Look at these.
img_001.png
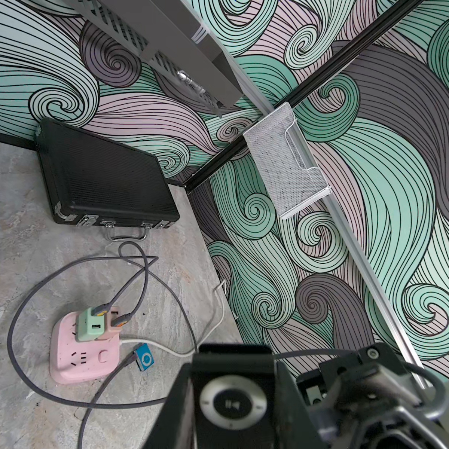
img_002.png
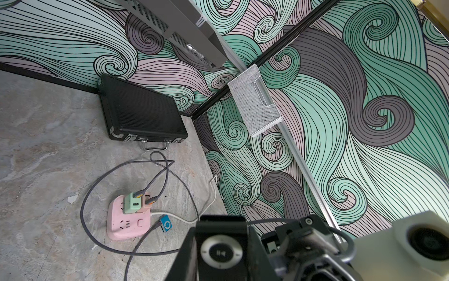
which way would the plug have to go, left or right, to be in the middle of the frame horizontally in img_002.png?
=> right
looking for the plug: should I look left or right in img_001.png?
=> left
